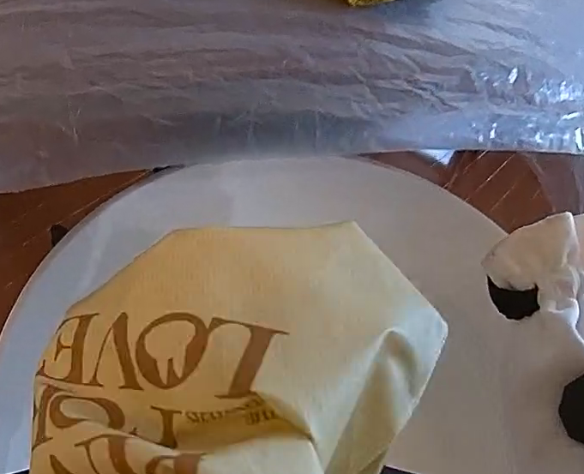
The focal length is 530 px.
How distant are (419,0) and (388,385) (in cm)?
14.5

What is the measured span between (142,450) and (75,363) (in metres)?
0.023

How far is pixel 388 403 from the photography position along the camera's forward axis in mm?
84

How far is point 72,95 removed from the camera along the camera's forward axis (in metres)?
0.107

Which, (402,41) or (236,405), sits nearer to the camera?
(236,405)

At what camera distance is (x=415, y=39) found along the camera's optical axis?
15.3 centimetres

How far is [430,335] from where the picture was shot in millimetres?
92

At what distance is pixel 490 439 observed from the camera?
0.173m

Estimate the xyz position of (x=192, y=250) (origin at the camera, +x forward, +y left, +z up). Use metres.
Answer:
(0.093, 0.018, -0.002)

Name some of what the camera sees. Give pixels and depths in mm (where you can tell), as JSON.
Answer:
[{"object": "white bin", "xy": [395, 201]}, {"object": "yellow bag", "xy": [215, 432], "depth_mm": 77}]

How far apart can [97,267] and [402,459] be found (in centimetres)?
12.5

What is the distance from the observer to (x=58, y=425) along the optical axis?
0.258 feet

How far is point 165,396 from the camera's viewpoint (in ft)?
0.261

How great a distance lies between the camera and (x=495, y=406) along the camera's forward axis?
181 millimetres

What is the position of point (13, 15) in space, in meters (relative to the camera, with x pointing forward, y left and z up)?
(0.122, 0.074, 0.065)

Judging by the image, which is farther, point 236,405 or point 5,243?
point 5,243

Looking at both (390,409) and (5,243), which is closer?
(390,409)

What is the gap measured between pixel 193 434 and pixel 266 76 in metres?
0.086
